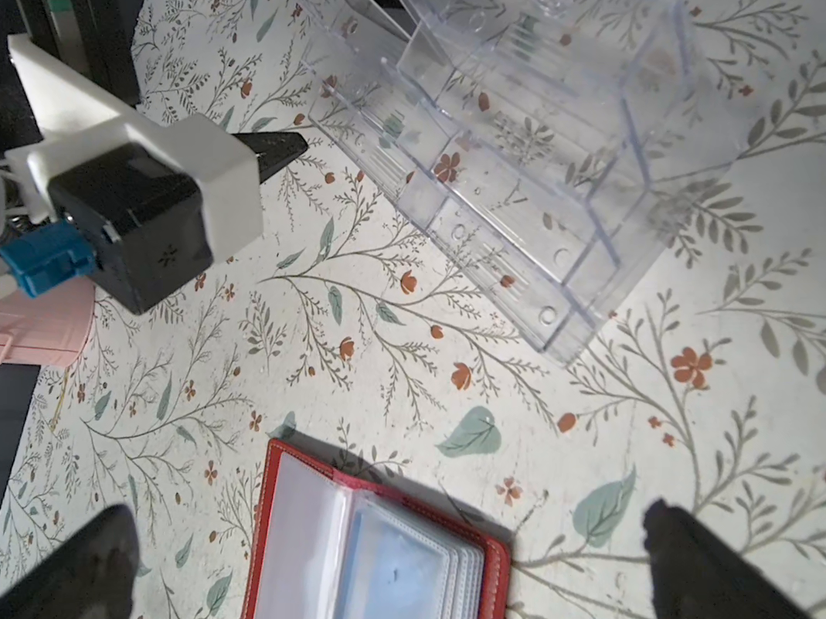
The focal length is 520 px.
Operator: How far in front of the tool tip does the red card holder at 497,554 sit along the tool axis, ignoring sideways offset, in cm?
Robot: 7.4 cm
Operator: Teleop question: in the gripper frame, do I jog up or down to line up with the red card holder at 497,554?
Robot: down
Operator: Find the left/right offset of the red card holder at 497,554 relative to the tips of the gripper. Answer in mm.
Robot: 38 mm to the right
